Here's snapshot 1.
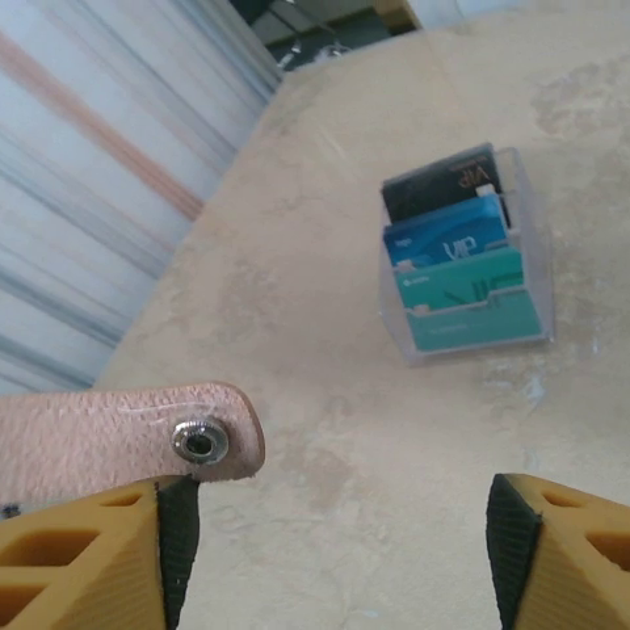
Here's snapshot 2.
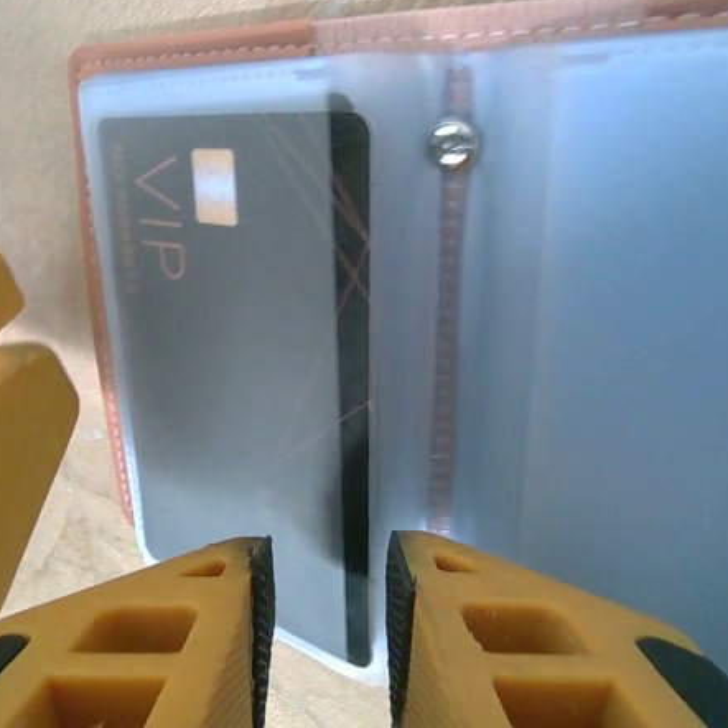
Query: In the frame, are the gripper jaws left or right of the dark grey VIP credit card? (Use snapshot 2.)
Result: Right.
